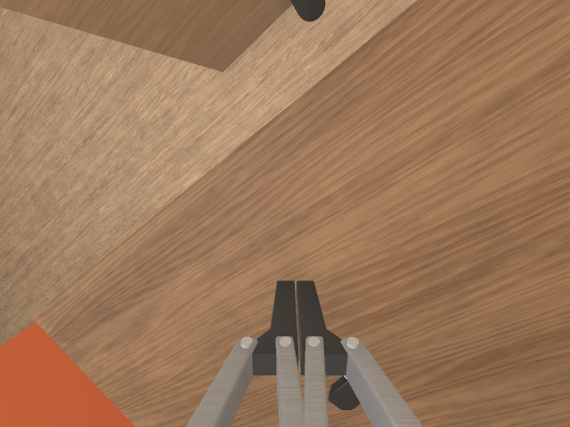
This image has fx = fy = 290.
- Estimate the gripper-frame move that brings the fingertips to the plug. (in millimetres) Leave out the unit. Use signs: + is right and up and forward.
= (29, -68, -9)
- Estimate the gripper-frame move that brings the fingertips to pixel (125,397). (in millimetres) Leave out the unit. Use signs: + is right and up and forward.
= (-134, -126, 34)
- Estimate the gripper-frame move that brings the fingertips to pixel (165,238). (in millimetres) Leave out the unit. Use signs: + is right and up and forward.
= (-77, 19, 23)
